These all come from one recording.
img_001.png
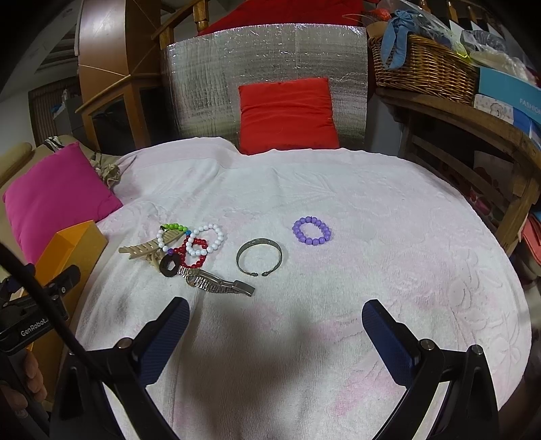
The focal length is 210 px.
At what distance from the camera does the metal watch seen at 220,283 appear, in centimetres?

25.2 cm

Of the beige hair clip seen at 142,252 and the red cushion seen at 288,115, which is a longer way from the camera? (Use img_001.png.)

the red cushion

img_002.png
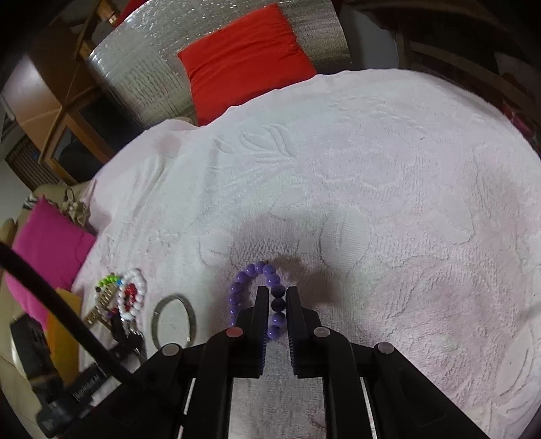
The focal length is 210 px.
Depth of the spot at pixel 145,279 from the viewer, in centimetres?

21.3 cm

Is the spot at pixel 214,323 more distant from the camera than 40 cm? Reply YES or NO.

NO

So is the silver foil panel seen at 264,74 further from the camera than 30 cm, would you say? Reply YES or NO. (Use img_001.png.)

YES

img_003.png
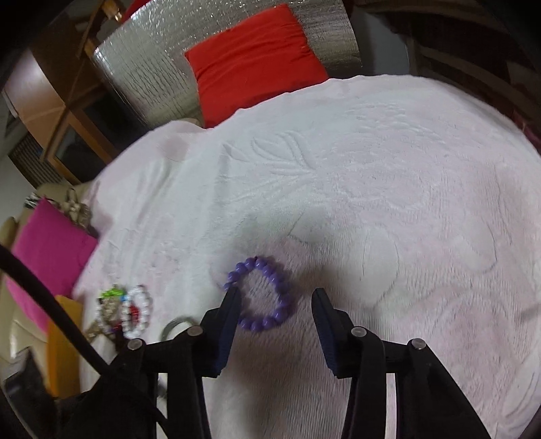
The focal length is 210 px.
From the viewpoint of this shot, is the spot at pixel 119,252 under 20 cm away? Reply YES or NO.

NO

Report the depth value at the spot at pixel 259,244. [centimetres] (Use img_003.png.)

17.6 cm

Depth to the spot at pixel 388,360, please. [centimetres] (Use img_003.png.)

6.3 cm

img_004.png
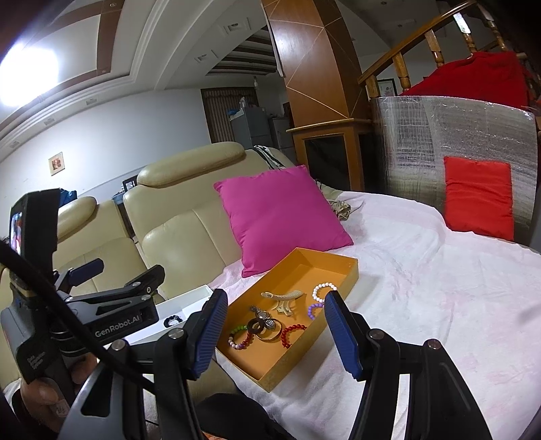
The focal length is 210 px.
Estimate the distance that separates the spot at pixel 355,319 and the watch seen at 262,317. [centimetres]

41.2 cm

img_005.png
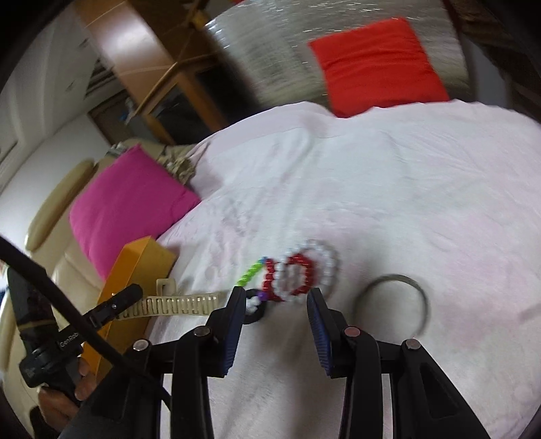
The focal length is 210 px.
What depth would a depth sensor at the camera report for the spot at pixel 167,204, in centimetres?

49.1 cm

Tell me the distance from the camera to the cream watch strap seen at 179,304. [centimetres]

20.4 cm

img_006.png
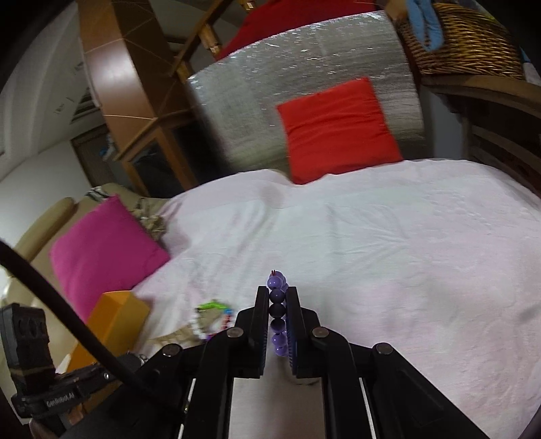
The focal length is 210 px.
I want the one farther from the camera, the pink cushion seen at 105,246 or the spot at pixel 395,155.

the spot at pixel 395,155

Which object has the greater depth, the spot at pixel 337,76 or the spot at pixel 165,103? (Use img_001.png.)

the spot at pixel 165,103

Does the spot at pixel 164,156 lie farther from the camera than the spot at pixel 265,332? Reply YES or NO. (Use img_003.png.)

YES

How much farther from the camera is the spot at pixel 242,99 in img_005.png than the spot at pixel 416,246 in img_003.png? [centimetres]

70.9 cm

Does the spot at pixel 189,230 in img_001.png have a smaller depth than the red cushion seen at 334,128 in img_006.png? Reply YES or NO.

YES

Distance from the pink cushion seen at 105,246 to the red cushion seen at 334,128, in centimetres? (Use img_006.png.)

83.6 cm

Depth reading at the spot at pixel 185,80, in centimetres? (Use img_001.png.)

74.2 cm

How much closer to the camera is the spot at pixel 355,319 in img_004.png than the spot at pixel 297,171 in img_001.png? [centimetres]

40.5 cm

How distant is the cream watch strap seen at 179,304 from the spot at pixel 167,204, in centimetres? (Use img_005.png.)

37.4 cm

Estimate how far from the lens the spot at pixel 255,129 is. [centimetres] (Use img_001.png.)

74.1 cm

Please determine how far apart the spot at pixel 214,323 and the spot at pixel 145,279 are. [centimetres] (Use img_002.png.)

12.6 cm

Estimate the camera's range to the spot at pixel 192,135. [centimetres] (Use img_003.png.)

44.2 cm

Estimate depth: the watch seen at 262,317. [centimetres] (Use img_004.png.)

46.6 cm

